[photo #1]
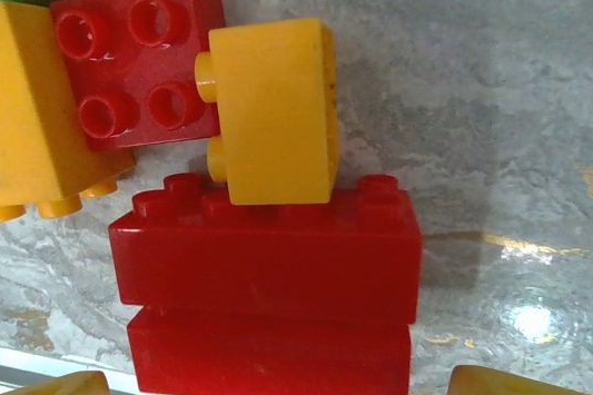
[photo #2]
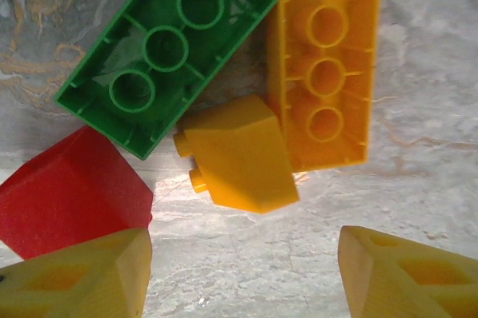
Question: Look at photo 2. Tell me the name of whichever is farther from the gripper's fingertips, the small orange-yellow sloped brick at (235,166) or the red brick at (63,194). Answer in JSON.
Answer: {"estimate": "red brick"}

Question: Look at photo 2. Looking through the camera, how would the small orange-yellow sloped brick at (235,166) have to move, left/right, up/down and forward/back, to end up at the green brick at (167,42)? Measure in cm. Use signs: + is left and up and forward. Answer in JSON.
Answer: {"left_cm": 2.1, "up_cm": 3.8, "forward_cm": -0.1}

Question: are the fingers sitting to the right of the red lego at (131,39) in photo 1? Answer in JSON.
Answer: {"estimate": true}

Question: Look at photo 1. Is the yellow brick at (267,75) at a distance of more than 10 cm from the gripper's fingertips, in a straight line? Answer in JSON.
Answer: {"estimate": false}

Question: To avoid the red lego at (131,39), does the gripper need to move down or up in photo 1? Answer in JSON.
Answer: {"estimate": "down"}

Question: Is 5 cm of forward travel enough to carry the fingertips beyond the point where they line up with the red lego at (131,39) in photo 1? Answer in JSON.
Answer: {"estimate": true}

